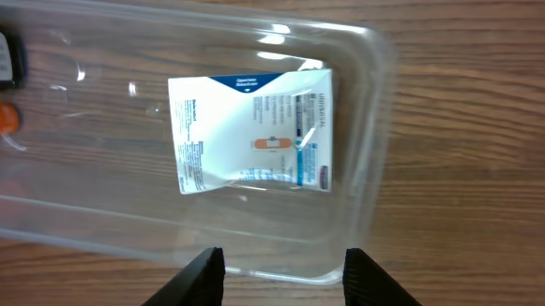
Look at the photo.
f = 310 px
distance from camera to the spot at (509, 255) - 0.248 meters
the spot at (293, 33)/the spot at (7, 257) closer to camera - The spot at (293, 33)
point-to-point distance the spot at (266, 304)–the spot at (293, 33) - 0.241 meters
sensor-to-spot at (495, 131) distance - 0.226 meters
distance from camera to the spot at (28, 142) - 0.271 meters
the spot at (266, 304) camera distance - 0.285 meters
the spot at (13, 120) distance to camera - 0.258 meters
